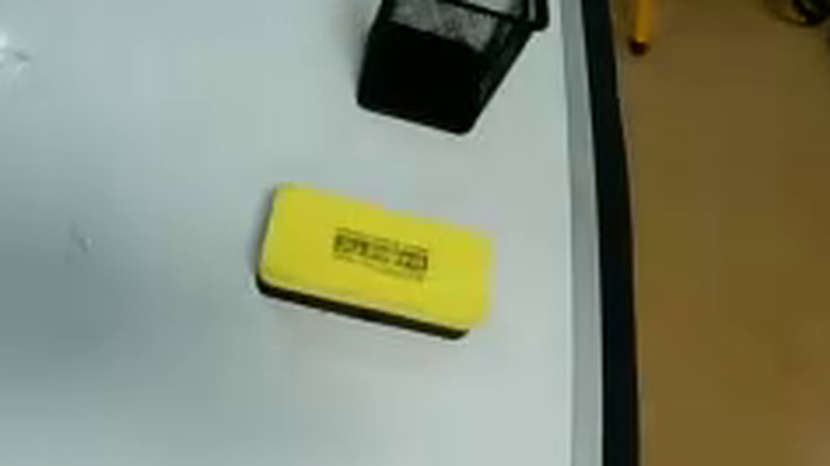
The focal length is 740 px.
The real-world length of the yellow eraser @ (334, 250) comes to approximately 11 cm.
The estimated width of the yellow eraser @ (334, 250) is 5 cm.
